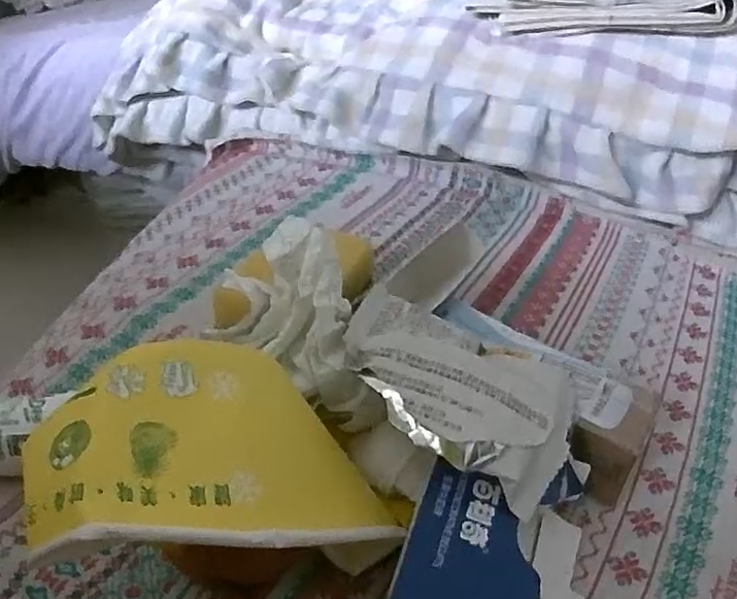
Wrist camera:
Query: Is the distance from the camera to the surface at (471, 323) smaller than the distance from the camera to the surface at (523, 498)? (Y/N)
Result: N
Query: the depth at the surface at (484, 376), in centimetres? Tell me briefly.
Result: 22.9 cm or so.
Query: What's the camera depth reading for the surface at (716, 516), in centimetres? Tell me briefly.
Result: 25.3 cm or so.
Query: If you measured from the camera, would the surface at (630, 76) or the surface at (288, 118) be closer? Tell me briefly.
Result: The surface at (630, 76) is nearer.
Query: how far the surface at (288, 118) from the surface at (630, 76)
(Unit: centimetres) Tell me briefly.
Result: Looks like 29.2 cm.
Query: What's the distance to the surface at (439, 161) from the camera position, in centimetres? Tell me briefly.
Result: Estimated at 51.0 cm.
